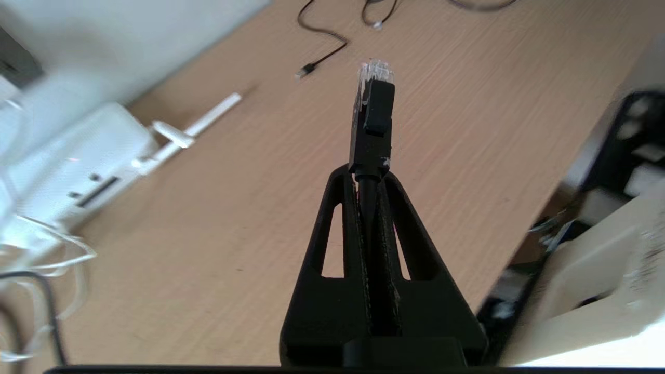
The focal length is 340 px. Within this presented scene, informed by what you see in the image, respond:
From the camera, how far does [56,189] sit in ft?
1.314

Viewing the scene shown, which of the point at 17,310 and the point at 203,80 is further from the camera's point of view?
the point at 203,80

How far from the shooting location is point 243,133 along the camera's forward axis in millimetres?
455

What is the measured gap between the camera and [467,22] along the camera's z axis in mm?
537

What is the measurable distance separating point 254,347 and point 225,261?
9.6cm

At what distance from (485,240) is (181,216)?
1.133ft

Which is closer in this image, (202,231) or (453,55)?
(202,231)

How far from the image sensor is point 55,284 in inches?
14.84

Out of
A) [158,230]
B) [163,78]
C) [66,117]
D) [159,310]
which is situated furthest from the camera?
[163,78]

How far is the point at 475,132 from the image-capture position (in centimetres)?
42.4

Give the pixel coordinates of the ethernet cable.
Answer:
(372, 111)

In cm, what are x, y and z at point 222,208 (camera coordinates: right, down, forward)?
(-13.1, 2.1, 40.2)

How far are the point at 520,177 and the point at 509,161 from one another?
0.024 meters

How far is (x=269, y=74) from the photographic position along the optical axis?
20.08 inches

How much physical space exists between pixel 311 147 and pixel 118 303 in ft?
0.915

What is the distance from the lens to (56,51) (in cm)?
40.9

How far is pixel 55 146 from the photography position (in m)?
0.428

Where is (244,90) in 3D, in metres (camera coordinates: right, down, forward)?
(-0.129, -0.147, 0.497)
